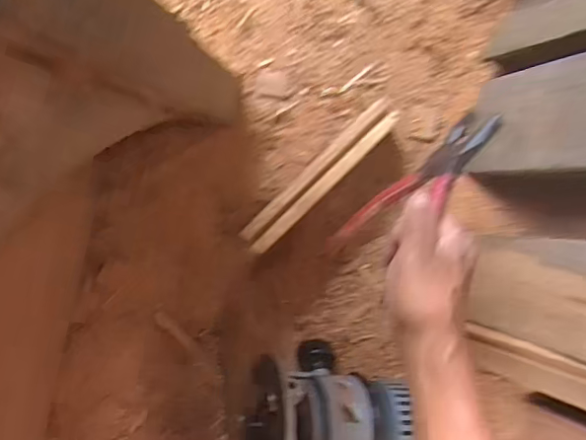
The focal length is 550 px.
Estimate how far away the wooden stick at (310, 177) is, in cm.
65.5
